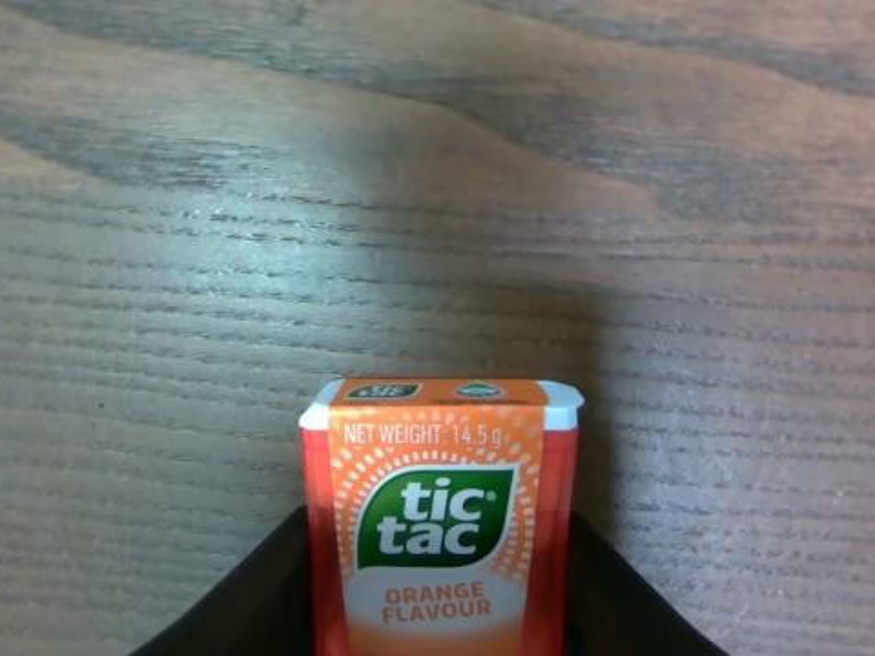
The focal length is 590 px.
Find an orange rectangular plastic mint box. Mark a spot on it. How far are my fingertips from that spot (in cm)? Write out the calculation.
Where the fingertips would meet: at (428, 548), depth: about 9.6 cm
Orange rectangular plastic mint box: at (442, 456), depth: about 7.7 cm
Ahead = object depth - fingertip depth = 7.7 - 9.6 = -1.9 cm
Right of the fingertips: about 0.2 cm
Down from the fingertips: about -1.9 cm
Distance = sqrt(ahead^2 + right^2 + down^2) = sqrt((-1.9)^2 + 0.2^2 + (-1.9)^2) = 2.7 cm
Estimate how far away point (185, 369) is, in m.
0.091
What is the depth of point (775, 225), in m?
0.087
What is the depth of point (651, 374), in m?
0.090
